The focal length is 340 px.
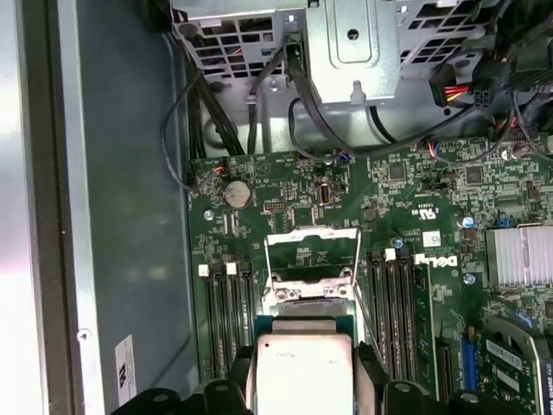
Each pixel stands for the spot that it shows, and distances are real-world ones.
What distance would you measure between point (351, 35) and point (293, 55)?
0.035 m

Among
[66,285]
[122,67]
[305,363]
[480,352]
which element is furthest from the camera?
[480,352]

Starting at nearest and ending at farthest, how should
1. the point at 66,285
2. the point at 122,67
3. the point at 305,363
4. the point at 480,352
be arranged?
the point at 66,285
the point at 305,363
the point at 122,67
the point at 480,352

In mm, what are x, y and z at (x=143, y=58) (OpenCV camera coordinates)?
(-80, -93, 204)

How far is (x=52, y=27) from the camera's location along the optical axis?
0.383ft

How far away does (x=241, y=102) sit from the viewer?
0.282m

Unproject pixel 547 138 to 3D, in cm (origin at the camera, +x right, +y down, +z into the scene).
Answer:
(20.7, -5.6, 25.7)

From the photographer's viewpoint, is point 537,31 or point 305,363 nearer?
point 305,363

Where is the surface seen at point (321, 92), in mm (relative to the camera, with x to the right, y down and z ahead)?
(25, -64, 181)

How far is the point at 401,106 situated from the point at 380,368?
0.214 m

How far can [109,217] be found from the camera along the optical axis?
0.501ft

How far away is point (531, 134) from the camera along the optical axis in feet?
0.833

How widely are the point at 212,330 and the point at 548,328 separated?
255 millimetres

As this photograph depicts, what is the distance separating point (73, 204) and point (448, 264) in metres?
0.250

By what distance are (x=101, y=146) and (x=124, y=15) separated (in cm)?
8.5

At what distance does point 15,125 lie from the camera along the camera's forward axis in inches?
4.58

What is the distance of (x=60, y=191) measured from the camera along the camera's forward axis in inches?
4.58

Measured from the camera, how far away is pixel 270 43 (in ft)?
0.721

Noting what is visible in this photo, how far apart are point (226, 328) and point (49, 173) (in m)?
0.182

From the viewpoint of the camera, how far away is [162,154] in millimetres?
226

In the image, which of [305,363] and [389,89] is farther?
[389,89]

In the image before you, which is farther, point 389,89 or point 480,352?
point 480,352

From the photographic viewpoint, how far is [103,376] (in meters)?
0.118
